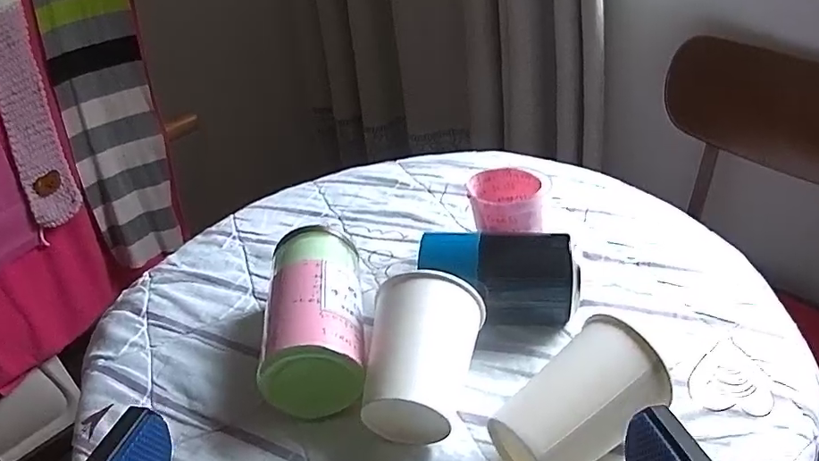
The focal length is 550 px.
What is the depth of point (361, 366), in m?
0.318
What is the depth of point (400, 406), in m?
0.285
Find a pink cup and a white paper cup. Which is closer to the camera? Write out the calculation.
Pink cup: at (507, 198), depth ≈ 44.4 cm
White paper cup: at (429, 314), depth ≈ 31.9 cm
Compare the depths: 31.9 < 44.4
Answer: white paper cup
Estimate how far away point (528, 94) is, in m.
0.967
